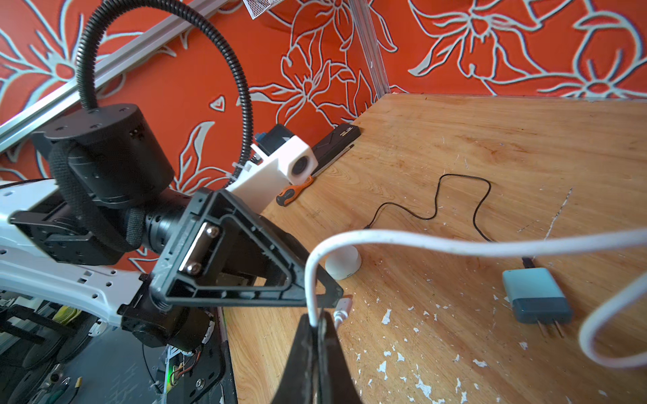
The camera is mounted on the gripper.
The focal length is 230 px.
The point at column 540, row 237 appears at a camera distance of 11 inches.
The point at column 566, row 374 appears at a camera distance of 8 inches.
The point at column 151, row 373 appears at a camera distance of 17 inches.
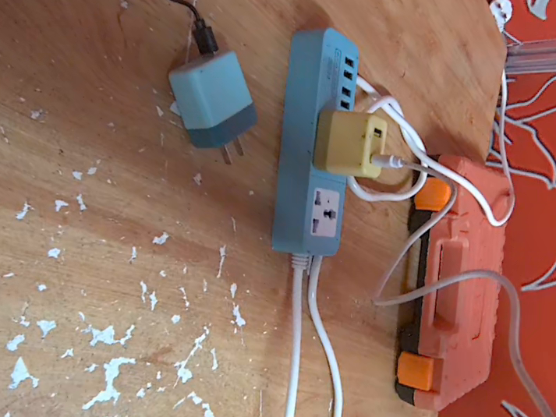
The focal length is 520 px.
The point at column 23, row 178 appears at a camera distance of 10 inches.
The point at column 20, row 128 appears at a camera distance of 10 inches.
The point at column 321, row 244 appears at a camera distance of 16 inches.
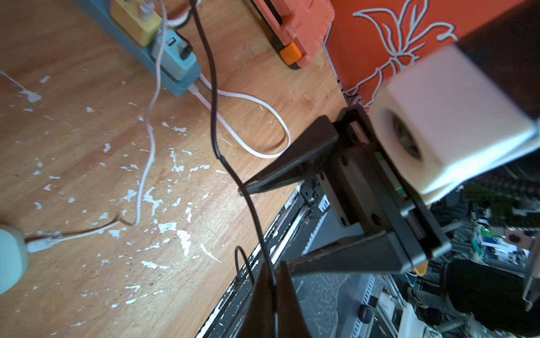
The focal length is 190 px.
The point at column 204, row 148 appears at a camera distance of 12 inches.
The point at column 288, row 88 appears at a camera distance of 17 inches.
The point at column 382, row 77 appears at a camera distance of 23 inches.
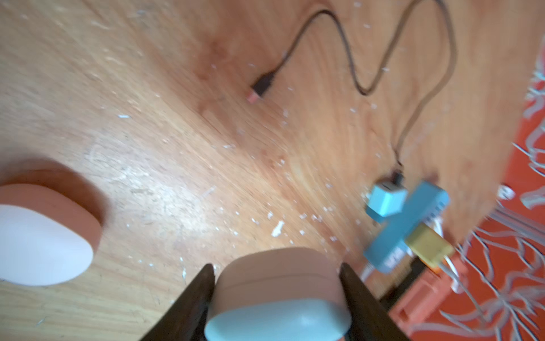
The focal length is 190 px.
The point at column 196, row 167 appears at a camera distance of 6 inches.
The point at column 207, row 236 appears at a camera distance of 7 inches.
The point at column 125, row 157 appears at a camera distance of 5 inches.
